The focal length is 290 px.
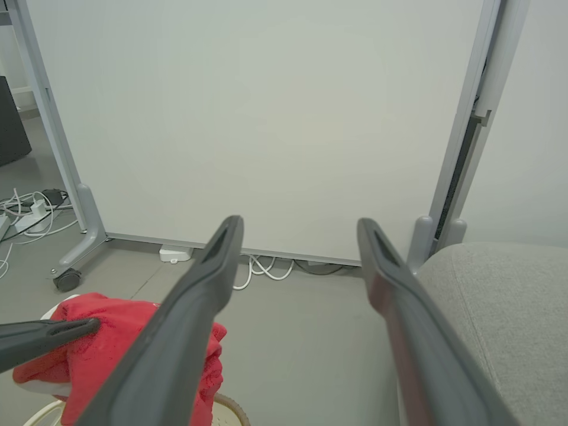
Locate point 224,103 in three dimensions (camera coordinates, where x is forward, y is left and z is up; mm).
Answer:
(664, 135, 250)

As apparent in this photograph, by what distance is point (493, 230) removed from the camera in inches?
26.80

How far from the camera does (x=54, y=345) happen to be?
0.612ft

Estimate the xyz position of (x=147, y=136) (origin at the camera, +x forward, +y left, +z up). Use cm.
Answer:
(74.8, 34.4, 19.2)

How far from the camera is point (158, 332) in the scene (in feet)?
0.21

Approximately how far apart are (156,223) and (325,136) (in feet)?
1.87

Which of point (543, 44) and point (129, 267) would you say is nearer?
point (543, 44)

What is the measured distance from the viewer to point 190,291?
0.247ft

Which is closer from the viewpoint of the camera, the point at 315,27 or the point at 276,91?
the point at 315,27

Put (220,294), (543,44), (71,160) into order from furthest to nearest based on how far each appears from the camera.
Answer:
(71,160) > (543,44) > (220,294)

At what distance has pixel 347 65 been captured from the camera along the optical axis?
572mm

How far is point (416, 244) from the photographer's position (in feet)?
2.43

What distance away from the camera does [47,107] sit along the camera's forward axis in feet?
2.50

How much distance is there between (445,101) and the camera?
0.56 metres

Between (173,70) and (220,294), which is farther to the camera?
(173,70)

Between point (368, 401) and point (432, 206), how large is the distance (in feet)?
1.48

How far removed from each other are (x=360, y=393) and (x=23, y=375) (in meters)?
0.56

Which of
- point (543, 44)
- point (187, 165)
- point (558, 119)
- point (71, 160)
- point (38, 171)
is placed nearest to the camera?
point (543, 44)

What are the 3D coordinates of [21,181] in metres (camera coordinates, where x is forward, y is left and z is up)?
(1.450, 1.288, 0.155)

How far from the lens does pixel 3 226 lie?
109.0cm

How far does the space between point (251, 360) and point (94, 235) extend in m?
0.63

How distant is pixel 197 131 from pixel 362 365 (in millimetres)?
660

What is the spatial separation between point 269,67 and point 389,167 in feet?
1.13
